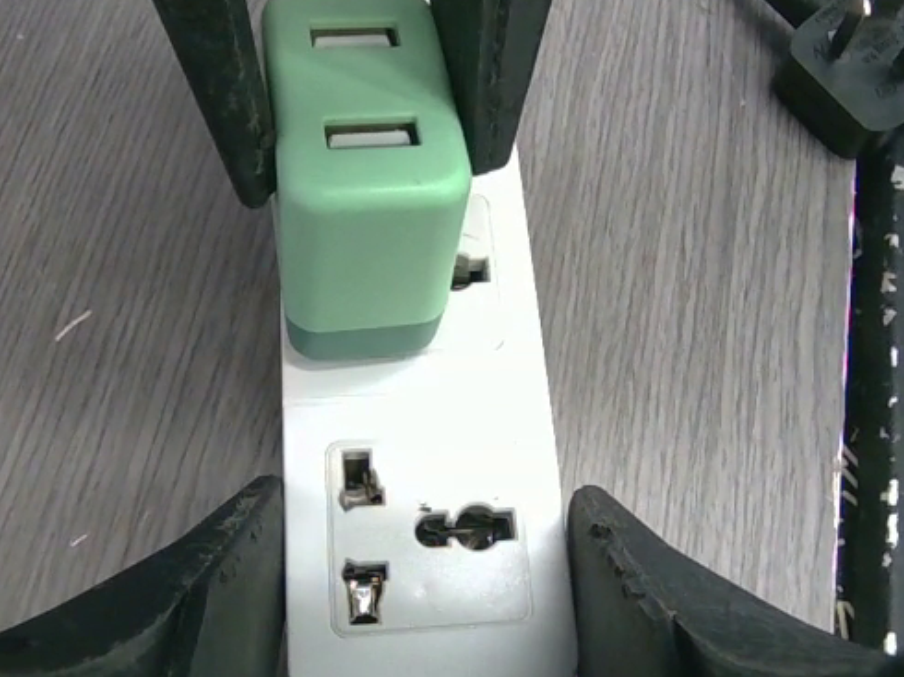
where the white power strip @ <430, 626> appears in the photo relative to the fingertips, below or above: below
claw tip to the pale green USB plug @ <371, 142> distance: 0.068 m
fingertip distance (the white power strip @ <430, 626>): 0.026 m
